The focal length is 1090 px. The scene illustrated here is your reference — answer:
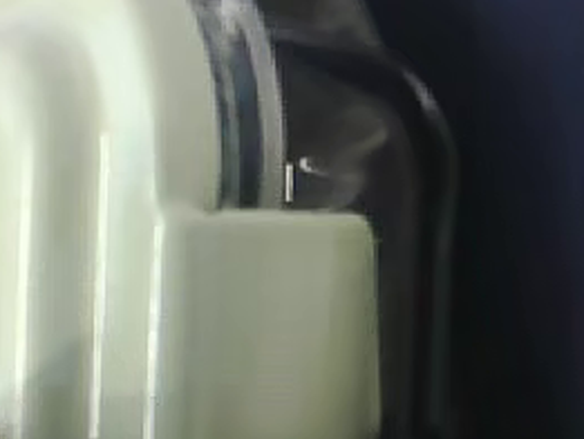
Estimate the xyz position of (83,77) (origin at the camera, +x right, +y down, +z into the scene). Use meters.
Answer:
(-0.021, -0.014, 0.109)

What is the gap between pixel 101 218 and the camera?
0.10m

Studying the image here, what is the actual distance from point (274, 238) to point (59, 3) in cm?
3.6

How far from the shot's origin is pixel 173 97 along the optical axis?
0.10 m

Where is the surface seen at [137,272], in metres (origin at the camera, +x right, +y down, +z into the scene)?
(-0.014, 0.005, 0.100)

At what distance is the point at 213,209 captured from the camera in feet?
0.33

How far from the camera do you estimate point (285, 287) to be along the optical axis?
0.10 m

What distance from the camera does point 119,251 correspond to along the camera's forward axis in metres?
0.10

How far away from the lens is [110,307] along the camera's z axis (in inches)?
4.02

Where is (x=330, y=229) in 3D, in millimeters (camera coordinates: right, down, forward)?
(4, 1, 105)

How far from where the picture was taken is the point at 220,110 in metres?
0.10

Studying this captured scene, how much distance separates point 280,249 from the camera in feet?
0.33

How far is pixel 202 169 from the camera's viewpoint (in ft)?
0.33
